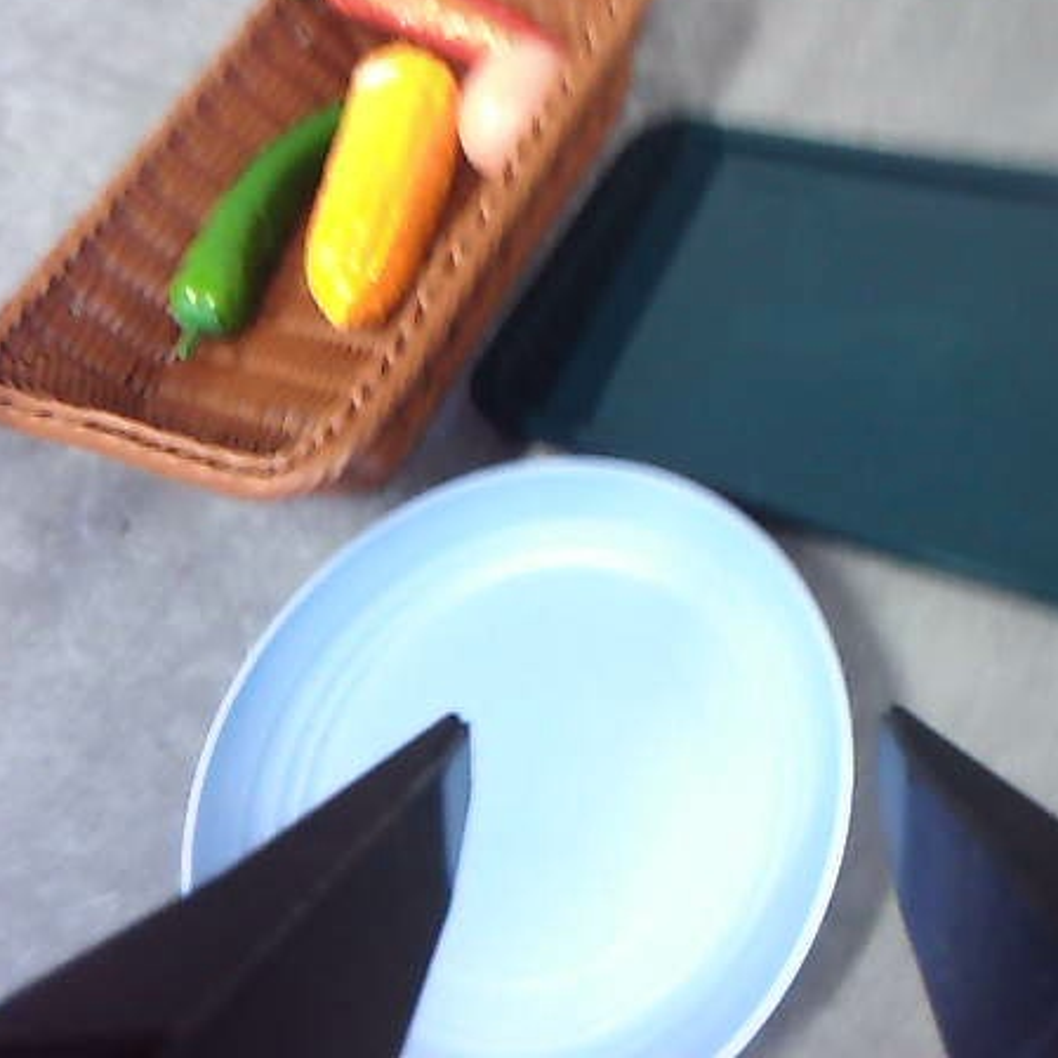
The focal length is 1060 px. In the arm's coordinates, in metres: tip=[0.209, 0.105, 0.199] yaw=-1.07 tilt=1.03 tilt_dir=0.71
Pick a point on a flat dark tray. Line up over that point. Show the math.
Flat dark tray: at (936, 352)
Where the gripper would land: (908, 1019)
Offset right in the image ≈ 0.037 m
Offset up in the image ≈ 0.200 m
Image right, in the arm's axes = (cos(yaw), sin(yaw)) = (cos(-1.07), sin(-1.07)) = (0.480, -0.877)
Image up, in the arm's axes = (-sin(yaw), cos(yaw)) = (0.877, 0.480)
Move = offset right × image right + offset up × image up = 0.037 × (0.480, -0.877) + 0.200 × (0.877, 0.480) = (0.193, 0.064) m
Goal = tip + move = (0.209, 0.105) + (0.193, 0.064) = (0.402, 0.169) m
Distance to move = √(0.193² + 0.064²) = 0.203 m
Already lined up (within 0.02 m)? 0.203 ≥ 0.02, so no
